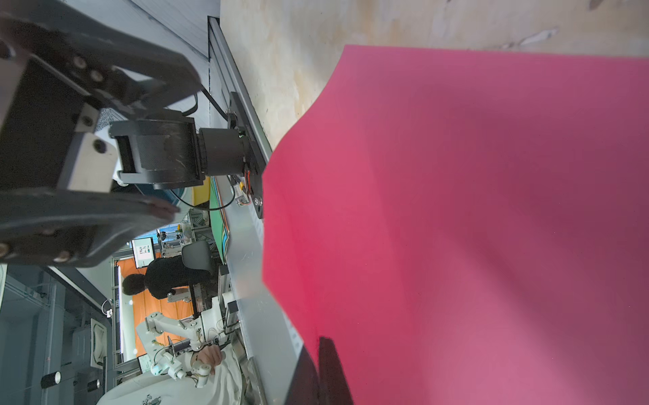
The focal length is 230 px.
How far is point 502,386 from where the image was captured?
9.3 centimetres

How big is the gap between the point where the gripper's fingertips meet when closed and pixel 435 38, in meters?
0.14

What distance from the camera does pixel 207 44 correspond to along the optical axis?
480 mm

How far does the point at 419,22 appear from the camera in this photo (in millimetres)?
108

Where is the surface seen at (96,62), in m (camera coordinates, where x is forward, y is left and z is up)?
(0.104, 0.103, 0.065)

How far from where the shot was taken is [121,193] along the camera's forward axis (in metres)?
0.09

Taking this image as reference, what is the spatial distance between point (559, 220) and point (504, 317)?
39mm

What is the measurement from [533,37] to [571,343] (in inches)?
3.83

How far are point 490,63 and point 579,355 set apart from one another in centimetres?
10.0

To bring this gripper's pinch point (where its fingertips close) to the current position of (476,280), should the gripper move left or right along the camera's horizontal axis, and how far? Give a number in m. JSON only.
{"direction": "right", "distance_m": 0.065}

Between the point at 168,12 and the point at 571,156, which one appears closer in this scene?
the point at 571,156

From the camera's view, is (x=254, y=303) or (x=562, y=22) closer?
(x=562, y=22)

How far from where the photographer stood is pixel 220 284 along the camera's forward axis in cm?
72.2

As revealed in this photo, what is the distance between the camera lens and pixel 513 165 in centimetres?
8.3

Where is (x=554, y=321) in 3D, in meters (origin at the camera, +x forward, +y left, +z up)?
(0.079, -0.082, -0.035)

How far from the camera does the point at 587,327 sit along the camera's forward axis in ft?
0.24

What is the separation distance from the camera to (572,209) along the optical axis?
0.240 ft

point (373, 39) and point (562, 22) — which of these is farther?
point (373, 39)

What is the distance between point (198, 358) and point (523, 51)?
1075 millimetres

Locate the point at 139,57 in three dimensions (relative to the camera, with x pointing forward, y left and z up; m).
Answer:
(0.101, 0.081, 0.065)

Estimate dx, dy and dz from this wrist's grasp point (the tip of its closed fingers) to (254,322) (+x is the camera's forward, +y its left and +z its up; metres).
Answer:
(0.386, 0.138, -0.164)

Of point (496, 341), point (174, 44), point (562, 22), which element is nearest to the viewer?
point (562, 22)

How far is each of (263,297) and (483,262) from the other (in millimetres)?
365

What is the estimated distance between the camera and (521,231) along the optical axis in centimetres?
8.3

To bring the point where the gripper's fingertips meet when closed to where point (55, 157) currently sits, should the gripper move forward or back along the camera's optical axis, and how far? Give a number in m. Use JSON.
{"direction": "forward", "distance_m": 0.020}

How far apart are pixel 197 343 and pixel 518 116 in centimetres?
103.2

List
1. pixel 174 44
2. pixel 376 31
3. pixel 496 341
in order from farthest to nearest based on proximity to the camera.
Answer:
pixel 174 44 > pixel 376 31 > pixel 496 341
